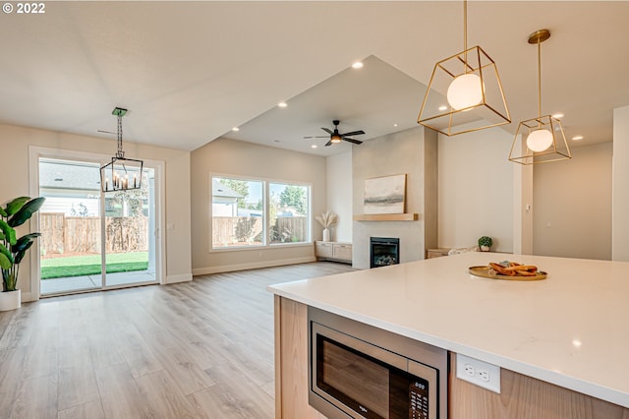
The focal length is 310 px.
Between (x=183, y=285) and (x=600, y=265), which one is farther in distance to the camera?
(x=183, y=285)

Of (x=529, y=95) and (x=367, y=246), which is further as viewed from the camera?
(x=367, y=246)

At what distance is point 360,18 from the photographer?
2.15m

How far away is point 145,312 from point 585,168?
28.2 feet

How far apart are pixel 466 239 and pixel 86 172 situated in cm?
714

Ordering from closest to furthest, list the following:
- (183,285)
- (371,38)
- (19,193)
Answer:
(371,38) → (19,193) → (183,285)

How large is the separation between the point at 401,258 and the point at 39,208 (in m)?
6.26

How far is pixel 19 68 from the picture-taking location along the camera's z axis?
2.88 metres

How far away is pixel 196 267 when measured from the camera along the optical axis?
673 centimetres

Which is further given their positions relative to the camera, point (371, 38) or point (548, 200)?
point (548, 200)

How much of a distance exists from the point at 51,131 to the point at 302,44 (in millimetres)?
4695

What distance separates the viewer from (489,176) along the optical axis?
5824mm

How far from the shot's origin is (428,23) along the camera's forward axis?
7.07 ft

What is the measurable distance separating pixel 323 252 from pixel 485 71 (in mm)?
6371

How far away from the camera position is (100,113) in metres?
4.14

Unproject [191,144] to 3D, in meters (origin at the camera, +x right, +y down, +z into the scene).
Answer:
(-2.27, -1.20, 5.71)

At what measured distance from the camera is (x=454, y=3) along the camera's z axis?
194 cm

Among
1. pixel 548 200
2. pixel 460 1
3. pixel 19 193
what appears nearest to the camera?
pixel 460 1

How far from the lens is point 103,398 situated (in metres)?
2.17

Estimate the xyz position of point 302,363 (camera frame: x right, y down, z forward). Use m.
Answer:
(-0.06, 0.71, 1.42)

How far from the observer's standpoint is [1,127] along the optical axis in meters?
4.51

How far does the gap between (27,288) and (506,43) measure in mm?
6770

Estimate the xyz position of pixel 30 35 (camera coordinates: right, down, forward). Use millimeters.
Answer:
(-2176, -1331, 2377)
